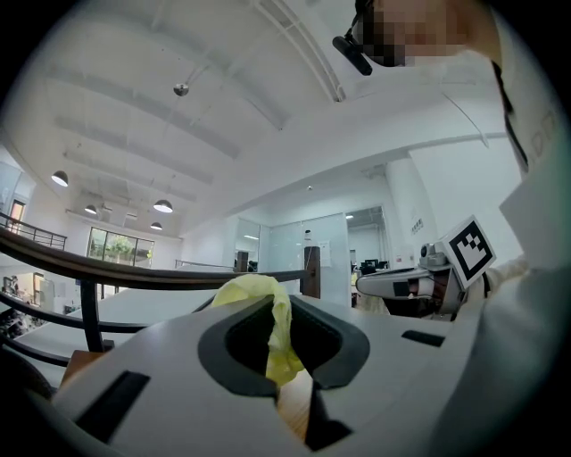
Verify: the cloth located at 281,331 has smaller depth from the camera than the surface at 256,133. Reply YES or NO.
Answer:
YES
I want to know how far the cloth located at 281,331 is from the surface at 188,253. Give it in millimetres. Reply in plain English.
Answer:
Between the cloth located at 281,331 and the surface at 188,253, the distance is 6081 mm.
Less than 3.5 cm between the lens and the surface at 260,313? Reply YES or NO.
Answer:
NO
